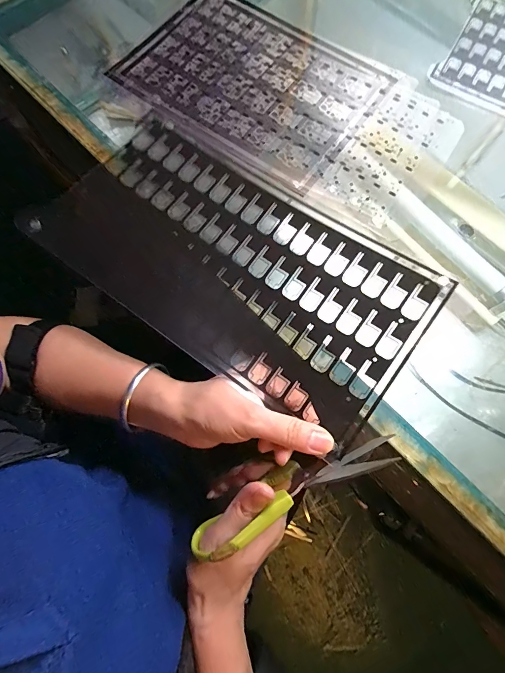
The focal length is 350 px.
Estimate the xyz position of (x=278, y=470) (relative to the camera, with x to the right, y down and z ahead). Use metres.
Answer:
(0.021, 0.106, 0.275)

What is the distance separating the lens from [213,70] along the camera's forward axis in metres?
0.37

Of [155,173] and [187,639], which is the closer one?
[187,639]

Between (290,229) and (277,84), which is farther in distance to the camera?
(277,84)

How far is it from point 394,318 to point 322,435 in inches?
4.00

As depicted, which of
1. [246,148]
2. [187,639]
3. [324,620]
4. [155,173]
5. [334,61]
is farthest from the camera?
[324,620]

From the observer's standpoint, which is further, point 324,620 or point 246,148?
point 324,620

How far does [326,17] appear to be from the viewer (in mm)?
691

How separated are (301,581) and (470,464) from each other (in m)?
0.72

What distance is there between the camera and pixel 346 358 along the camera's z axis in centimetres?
25.6

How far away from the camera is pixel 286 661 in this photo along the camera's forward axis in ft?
2.90

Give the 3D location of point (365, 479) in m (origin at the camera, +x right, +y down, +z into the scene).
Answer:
(0.313, 0.395, 0.960)

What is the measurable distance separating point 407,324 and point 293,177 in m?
0.18

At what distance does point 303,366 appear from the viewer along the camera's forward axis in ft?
0.86

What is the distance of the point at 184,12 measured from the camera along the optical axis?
389 millimetres

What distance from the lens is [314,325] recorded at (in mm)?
266

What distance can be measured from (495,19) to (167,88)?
38.1 cm

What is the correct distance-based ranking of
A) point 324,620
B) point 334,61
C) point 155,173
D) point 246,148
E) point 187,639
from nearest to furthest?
1. point 187,639
2. point 155,173
3. point 246,148
4. point 334,61
5. point 324,620

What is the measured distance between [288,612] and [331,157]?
1069 millimetres

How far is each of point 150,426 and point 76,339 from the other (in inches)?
4.06

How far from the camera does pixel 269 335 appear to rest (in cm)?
27.0

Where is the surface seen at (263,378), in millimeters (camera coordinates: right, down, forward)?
(8, 32, 261)

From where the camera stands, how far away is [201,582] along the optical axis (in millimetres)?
246
